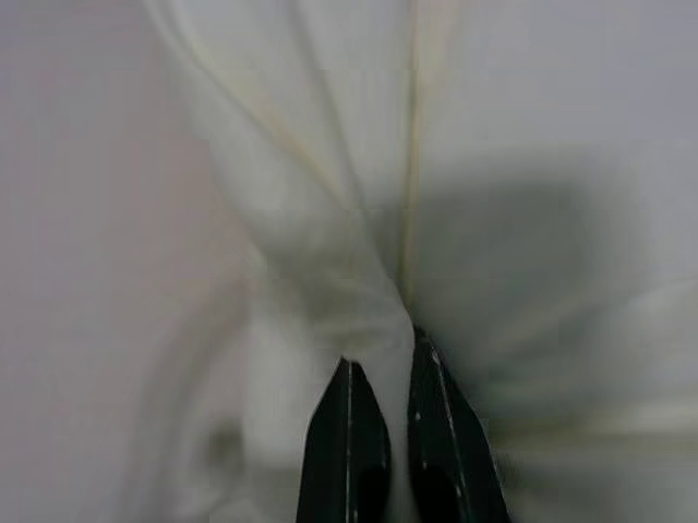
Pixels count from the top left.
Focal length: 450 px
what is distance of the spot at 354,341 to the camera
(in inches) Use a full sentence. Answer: Seen from the camera, the spot at 354,341 lies at a depth of 3.3 inches.
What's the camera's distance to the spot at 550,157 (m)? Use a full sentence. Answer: Along the camera's viewing axis, the spot at 550,157 is 0.084 meters out.
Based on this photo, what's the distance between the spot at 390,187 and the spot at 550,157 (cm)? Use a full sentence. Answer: A straight line from the spot at 390,187 to the spot at 550,157 would be 3.1 centimeters long.
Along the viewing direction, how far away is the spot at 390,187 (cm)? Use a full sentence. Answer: The spot at 390,187 has a depth from the camera of 9.2 centimeters.
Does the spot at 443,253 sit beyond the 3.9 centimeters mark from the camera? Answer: Yes.
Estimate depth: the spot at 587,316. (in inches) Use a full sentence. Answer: From the viewpoint of this photo, the spot at 587,316 is 3.2 inches away.
